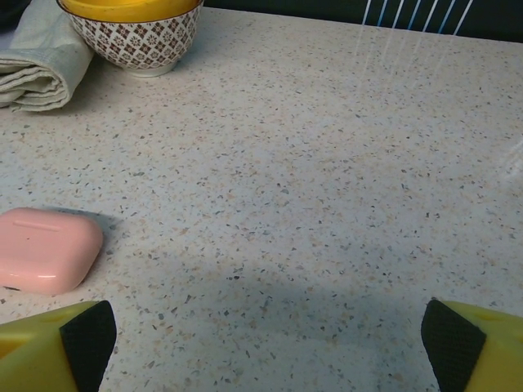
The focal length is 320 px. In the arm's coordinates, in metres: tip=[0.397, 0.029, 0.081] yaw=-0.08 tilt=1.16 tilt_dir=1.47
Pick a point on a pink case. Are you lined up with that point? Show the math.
Pink case: pixel (44, 249)
Going straight down, the gripper lands at: (258, 371)
Offset right in the picture ~ -0.107 m
Offset up in the picture ~ 0.049 m
Picture right, in the arm's axes = (cos(yaw), sin(yaw)) = (cos(-0.08), sin(-0.08)) = (0.997, -0.080)
Picture up, in the arm's axes = (-sin(yaw), cos(yaw)) = (0.080, 0.997)
Move = offset right * picture right + offset up * picture up = -0.107 * (0.997, -0.080) + 0.049 * (0.080, 0.997) = (-0.103, 0.057) m
Goal = tip + move = (0.397, 0.029) + (-0.103, 0.057) = (0.294, 0.086) m
Length of the move = sqrt((-0.103)**2 + 0.057**2) = 0.118 m
Lined up (within 0.02 m)? 0.118 >= 0.02, so no
